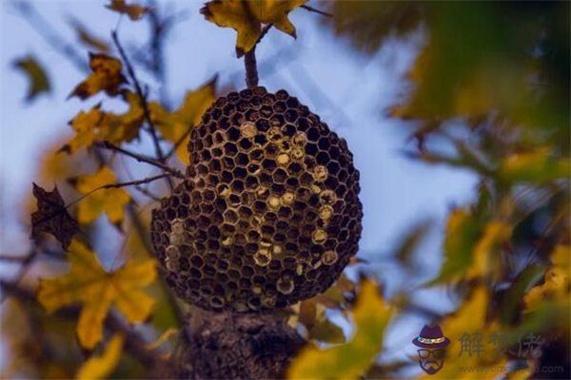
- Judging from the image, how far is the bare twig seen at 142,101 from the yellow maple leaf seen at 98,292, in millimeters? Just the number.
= 103
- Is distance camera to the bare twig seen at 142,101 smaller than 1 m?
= Yes
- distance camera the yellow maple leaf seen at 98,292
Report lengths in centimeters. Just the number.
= 62.1
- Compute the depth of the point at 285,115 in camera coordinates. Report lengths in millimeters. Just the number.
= 534
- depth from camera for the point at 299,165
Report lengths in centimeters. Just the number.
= 52.7
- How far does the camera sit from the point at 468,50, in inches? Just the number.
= 15.6
